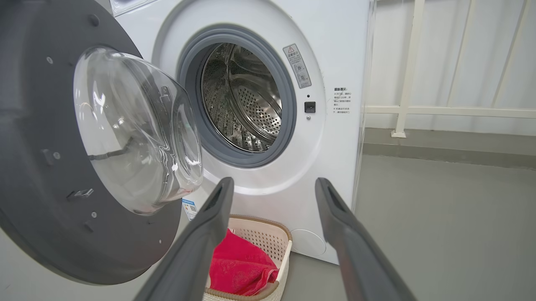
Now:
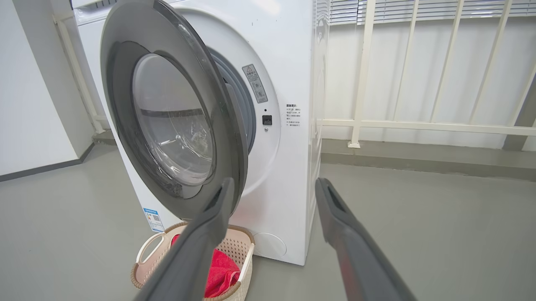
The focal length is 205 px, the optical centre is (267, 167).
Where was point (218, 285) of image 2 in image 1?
[253, 282]
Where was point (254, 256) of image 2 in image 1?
[292, 253]
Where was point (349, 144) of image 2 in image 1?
[393, 134]
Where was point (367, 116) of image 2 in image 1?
[414, 101]
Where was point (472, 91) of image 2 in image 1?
out of view
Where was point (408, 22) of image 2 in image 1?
out of view
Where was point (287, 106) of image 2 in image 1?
[335, 90]
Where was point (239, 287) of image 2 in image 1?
[278, 286]
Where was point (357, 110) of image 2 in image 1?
[403, 95]
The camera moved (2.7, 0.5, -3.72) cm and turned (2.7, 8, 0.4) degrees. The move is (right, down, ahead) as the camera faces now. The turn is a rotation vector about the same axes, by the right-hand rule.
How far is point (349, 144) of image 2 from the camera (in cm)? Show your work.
Match in image 1: (393, 134)
Lens distortion: small
Corrected for the turn = (393, 134) rotated by (-2.7, -8, -0.4) degrees = (356, 145)
Disparity in x = 356 − 349 = 7 px, too small to triangulate
Estimated depth ≈ 130.0 cm
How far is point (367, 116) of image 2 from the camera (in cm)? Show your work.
Match in image 1: (414, 101)
Lens distortion: small
Corrected for the turn = (414, 101) rotated by (-2.7, -8, -0.4) degrees = (372, 116)
Disparity in x = 372 − 367 = 5 px, too small to triangulate
Estimated depth ≈ 127.4 cm
